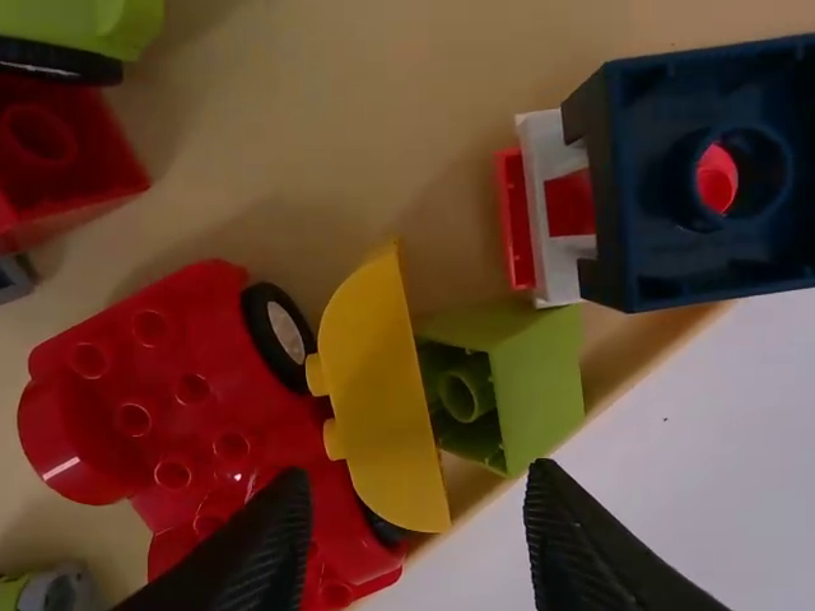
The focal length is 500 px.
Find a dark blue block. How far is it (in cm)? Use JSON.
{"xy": [618, 191], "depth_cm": 6.6}
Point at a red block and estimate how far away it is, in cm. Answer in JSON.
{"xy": [57, 153], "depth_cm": 10.6}
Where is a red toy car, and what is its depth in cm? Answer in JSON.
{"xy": [192, 396], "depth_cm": 10.9}
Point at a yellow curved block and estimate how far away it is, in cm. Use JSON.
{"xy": [383, 407], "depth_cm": 10.5}
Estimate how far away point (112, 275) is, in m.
0.127
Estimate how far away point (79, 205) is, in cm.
10.5
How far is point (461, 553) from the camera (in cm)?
15.3
